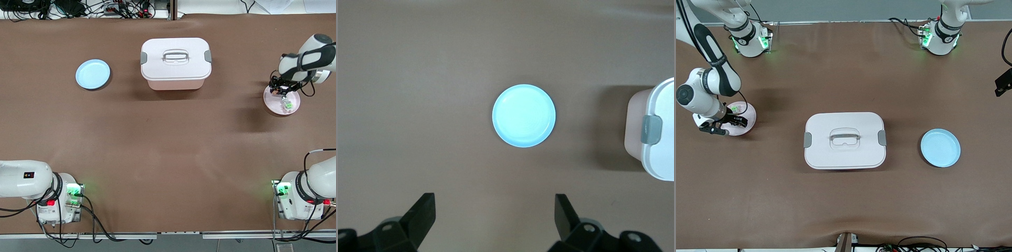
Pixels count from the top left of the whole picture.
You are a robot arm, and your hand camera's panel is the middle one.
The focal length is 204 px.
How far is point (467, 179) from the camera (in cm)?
64.6
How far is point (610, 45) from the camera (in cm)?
57.9
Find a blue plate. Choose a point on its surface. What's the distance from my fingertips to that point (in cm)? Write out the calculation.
Where the fingertips would meet: pixel (494, 205), depth: about 16.4 cm
Blue plate: pixel (524, 115), depth: about 60.7 cm
Ahead = object depth - fingertip depth = 60.7 - 16.4 = 44.3 cm
Right of the fingertips: about 6.1 cm
Down from the fingertips: about -10.1 cm
Distance = sqrt(ahead^2 + right^2 + down^2) = sqrt(44.3^2 + 6.1^2 + (-10.1)^2) = 45.8 cm
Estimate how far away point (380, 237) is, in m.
0.097
